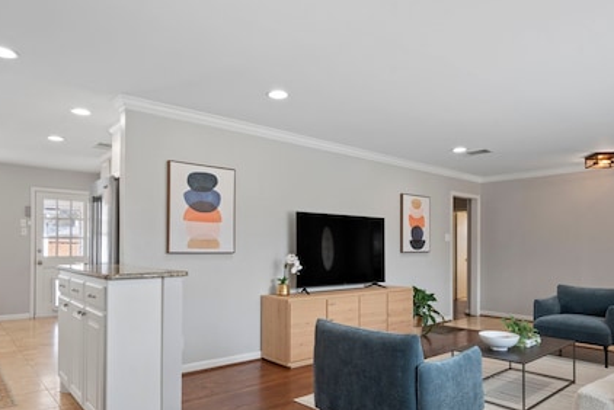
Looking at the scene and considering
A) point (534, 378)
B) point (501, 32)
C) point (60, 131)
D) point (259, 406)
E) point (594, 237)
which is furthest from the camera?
point (594, 237)

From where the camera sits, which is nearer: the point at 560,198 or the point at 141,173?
the point at 141,173

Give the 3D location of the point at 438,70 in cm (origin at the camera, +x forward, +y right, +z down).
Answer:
(320, 92, -93)

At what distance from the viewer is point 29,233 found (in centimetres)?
696

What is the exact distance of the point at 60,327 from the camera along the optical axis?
342 centimetres

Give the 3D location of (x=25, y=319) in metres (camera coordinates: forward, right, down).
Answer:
(6.75, -4.36, 1.78)

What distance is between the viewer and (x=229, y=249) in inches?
172

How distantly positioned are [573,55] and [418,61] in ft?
3.18

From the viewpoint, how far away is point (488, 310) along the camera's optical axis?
7566mm

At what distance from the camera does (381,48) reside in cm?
285

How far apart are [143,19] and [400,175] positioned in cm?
449

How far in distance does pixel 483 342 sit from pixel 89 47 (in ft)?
11.6

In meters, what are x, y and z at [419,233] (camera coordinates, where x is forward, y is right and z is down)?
(6.54, 1.65, 0.43)

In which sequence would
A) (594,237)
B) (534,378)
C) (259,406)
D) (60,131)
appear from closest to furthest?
1. (259,406)
2. (534,378)
3. (60,131)
4. (594,237)

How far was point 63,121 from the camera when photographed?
14.9ft

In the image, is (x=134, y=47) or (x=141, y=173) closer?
(x=134, y=47)

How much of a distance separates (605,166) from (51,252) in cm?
815

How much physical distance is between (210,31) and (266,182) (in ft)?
7.39

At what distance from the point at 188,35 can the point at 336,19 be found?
0.88 m

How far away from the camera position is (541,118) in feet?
14.2

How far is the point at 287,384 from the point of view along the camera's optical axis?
3747 millimetres

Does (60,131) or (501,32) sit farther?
(60,131)

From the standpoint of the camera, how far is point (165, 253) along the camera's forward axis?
3.96m
